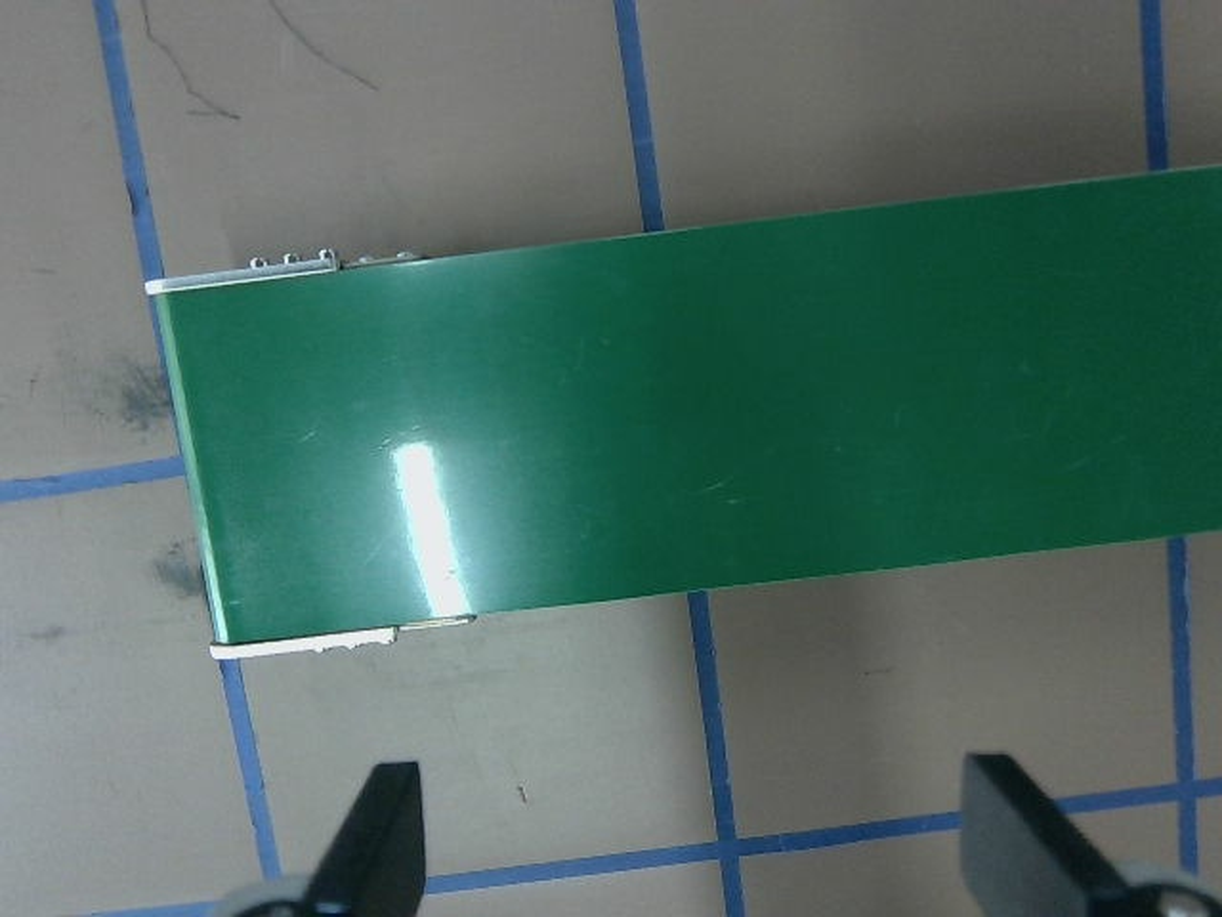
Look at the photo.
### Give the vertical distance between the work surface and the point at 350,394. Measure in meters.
0.068

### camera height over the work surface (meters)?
0.433

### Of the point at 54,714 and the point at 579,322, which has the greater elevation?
point at 579,322

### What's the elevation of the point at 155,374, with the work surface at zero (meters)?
0.000

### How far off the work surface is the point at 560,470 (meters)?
0.068

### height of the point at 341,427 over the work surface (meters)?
0.068

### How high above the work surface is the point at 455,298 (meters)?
0.067

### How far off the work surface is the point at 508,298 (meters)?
0.067

